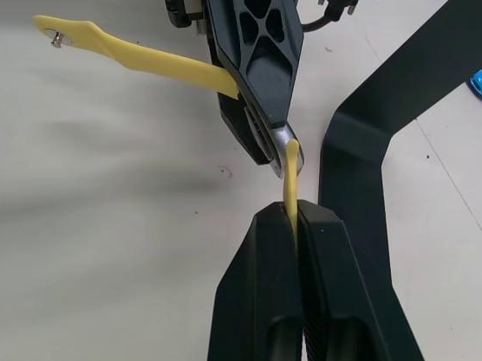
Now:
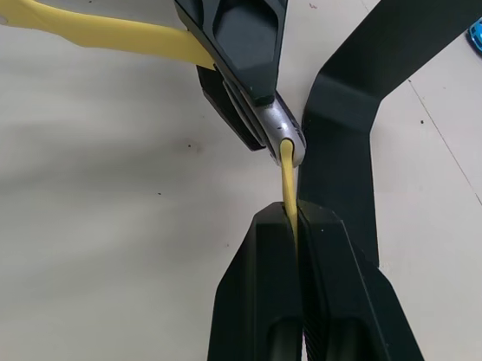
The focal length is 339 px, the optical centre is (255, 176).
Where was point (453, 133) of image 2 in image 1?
[457, 168]
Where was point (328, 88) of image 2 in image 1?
[344, 124]
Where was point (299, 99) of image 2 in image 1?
[318, 134]
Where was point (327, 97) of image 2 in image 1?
[343, 132]
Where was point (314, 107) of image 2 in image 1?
[331, 140]
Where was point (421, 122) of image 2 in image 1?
[427, 157]
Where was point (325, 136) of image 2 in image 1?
[342, 166]
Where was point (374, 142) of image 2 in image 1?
[385, 173]
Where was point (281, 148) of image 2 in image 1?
moved
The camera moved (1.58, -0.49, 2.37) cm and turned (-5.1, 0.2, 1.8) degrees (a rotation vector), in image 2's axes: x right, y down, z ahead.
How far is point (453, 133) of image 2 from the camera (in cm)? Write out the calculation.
In image 1: (457, 168)
Lens distortion: small
With the camera's turn undone = (457, 168) rotated by (5.1, -0.2, -1.8) degrees = (456, 131)
Disparity in x = 456 - 453 = 3 px, too small to triangulate
Depth: about 28.7 cm
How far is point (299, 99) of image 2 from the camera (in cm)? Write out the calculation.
In image 1: (318, 134)
Lens distortion: small
With the camera's turn undone = (318, 134) rotated by (5.1, -0.2, -1.8) degrees = (316, 101)
Disparity in x = 316 - 299 = 17 px
Pixels from centre = 316 - 255 = 61 px
Depth = (focal length * move right - pixels from centre * move ahead) / disparity = (339 * 1.58 - 61 * 2.37) / 17 = (535.62 - 144.57) / 17 = 391.05 / 17 = 23.0 cm
